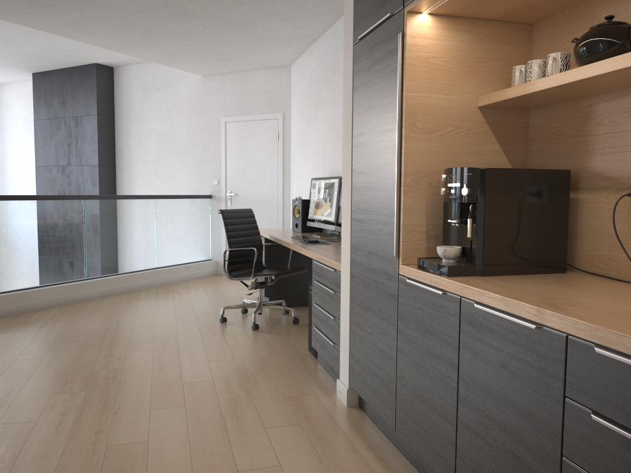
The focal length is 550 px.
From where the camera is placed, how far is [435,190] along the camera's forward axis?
2292mm

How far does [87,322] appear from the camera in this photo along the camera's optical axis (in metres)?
4.77

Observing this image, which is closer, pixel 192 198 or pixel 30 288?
pixel 30 288

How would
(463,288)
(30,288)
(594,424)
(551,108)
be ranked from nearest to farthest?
(594,424)
(463,288)
(551,108)
(30,288)

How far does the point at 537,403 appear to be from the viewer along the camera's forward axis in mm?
1454

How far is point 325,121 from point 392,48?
3068mm

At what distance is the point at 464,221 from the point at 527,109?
0.68 meters

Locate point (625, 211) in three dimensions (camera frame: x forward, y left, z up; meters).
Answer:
(1.89, -1.08, 0.09)

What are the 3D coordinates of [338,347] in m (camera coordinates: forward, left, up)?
(3.12, -0.13, -0.63)

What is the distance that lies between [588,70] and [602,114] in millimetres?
346

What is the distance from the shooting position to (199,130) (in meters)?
7.50

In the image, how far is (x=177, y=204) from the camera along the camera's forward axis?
694cm

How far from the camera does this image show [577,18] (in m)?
2.10

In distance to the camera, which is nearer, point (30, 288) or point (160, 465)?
point (160, 465)

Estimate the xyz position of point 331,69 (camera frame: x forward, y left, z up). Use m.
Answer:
(5.13, -0.15, 1.57)

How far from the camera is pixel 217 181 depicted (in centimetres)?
740

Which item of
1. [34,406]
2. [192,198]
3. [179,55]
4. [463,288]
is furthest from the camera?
[192,198]

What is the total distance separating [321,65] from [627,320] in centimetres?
460

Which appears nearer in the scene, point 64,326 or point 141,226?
point 64,326

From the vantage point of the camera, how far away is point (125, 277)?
6.14m

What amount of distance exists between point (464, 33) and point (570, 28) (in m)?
0.40

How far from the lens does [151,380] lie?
10.9 feet

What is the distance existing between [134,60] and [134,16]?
312cm
